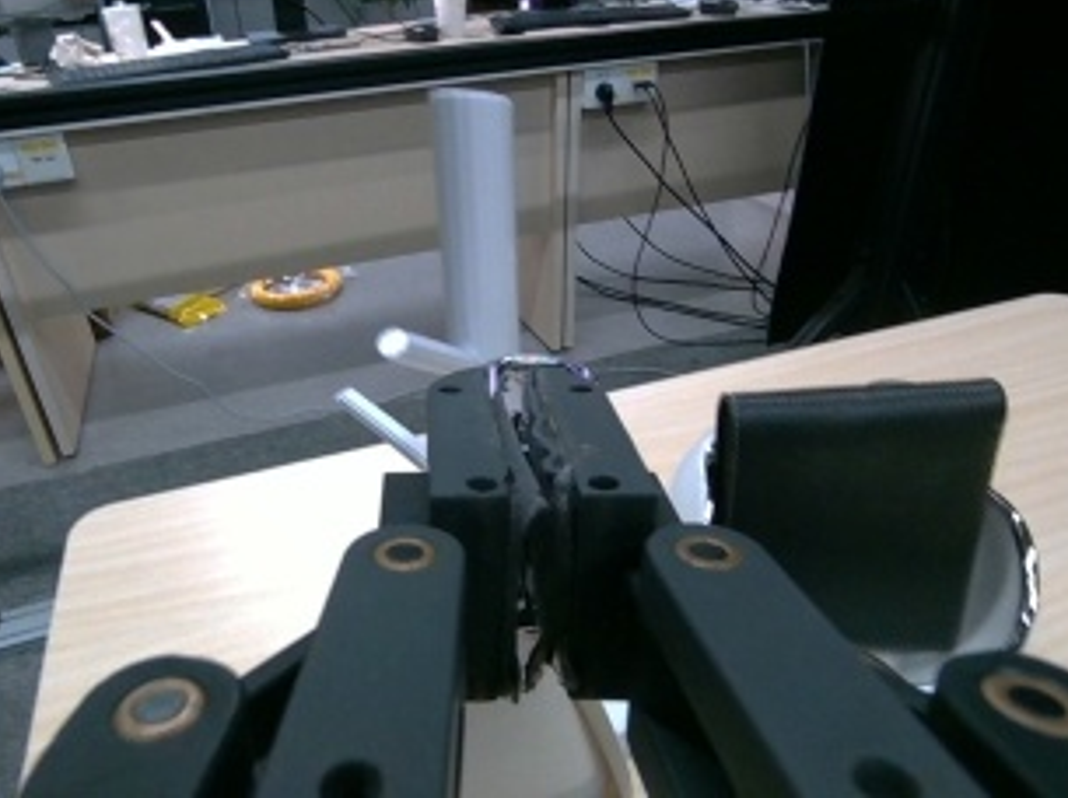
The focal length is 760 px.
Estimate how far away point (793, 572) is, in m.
0.285
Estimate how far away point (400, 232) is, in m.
1.663
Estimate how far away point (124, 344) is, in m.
2.146
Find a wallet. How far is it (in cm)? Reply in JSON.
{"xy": [852, 467], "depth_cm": 27.4}
